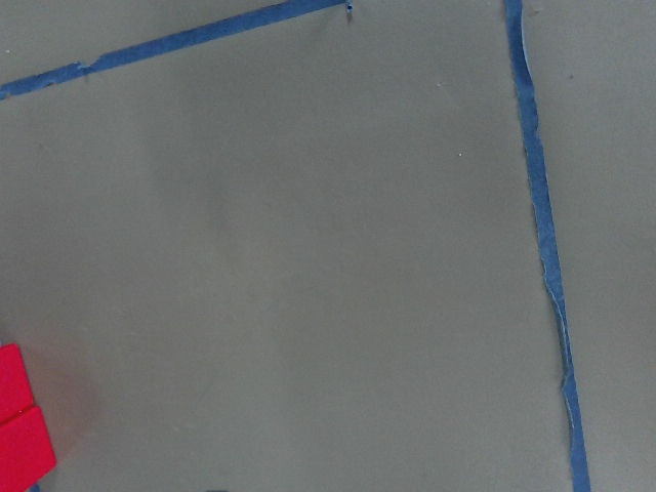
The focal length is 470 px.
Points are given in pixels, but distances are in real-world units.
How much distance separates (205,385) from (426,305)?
165 millimetres

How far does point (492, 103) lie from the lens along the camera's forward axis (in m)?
0.276

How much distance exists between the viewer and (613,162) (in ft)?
0.881

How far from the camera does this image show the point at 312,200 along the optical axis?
303 millimetres

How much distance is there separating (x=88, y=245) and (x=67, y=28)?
0.483ft

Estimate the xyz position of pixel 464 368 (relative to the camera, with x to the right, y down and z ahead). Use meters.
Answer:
(0.086, 0.078, 0.300)

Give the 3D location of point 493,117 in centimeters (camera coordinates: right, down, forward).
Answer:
(9.6, -7.4, 27.7)

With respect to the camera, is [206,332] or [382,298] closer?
[382,298]

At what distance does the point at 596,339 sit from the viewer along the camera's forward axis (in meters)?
0.283

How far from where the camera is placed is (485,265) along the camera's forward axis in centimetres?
28.9

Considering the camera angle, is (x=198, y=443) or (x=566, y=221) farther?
(x=198, y=443)

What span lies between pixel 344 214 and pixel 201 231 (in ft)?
0.322

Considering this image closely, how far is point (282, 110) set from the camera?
0.978ft

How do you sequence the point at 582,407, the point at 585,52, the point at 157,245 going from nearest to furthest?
the point at 585,52, the point at 582,407, the point at 157,245

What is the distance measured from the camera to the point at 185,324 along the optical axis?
330mm

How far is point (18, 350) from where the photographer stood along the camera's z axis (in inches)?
14.08

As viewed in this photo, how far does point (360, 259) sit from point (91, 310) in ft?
0.654

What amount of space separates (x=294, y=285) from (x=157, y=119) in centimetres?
14.3

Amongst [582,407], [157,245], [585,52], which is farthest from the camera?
[157,245]

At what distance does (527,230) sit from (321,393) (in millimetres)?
168

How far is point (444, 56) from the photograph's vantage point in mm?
277

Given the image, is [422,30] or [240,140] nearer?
[422,30]

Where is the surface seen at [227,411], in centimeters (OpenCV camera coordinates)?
(-7.2, 11.8, 33.4)
